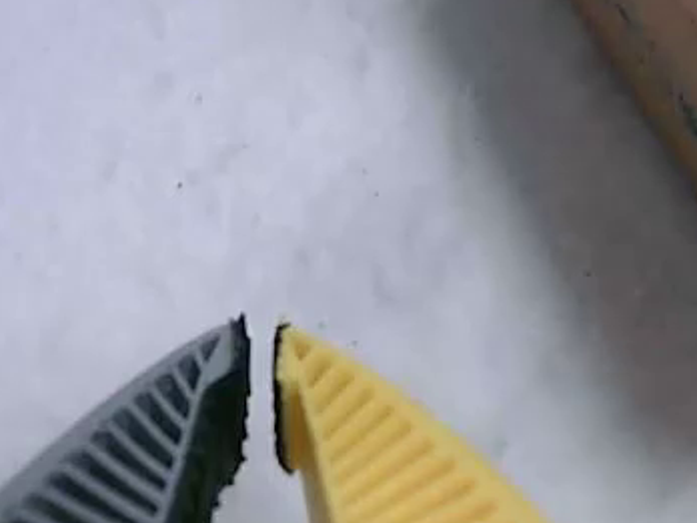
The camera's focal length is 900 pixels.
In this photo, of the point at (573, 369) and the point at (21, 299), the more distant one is the point at (21, 299).
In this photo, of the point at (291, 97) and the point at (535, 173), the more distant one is the point at (291, 97).
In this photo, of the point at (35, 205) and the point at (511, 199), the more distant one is the point at (35, 205).
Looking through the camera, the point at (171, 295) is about 19.6 cm away.
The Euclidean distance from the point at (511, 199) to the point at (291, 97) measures 6.0 cm.
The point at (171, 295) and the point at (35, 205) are 5.2 cm apart.
